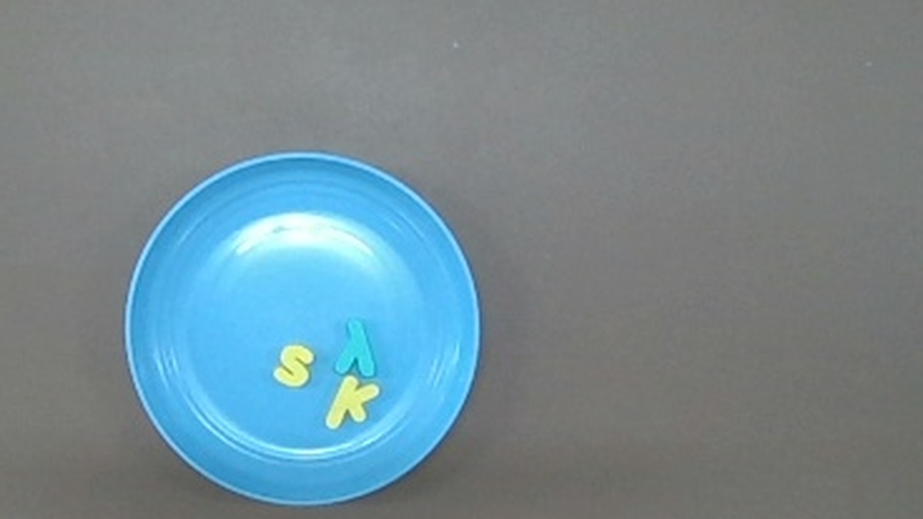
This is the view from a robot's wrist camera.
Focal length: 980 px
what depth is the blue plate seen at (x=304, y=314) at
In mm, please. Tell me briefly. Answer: The blue plate seen at (x=304, y=314) sits about 559 mm away.
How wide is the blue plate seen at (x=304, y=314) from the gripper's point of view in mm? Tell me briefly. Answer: Somewhere near 196 mm.
